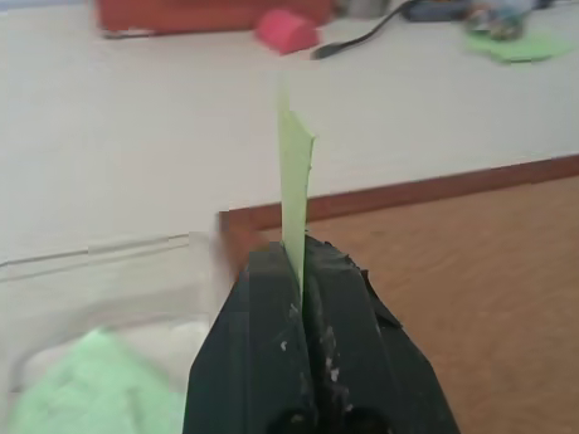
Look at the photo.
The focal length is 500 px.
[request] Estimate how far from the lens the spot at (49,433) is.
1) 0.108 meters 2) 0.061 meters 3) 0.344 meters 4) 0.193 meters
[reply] 4
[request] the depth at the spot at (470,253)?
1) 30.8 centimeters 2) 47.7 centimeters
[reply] 1
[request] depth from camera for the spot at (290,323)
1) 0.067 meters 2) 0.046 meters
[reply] 1
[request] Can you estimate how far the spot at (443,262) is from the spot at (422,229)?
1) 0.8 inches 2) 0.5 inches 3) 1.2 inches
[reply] 3
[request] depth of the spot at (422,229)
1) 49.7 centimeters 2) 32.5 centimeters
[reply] 2
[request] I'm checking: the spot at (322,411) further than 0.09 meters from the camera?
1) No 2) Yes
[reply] 1
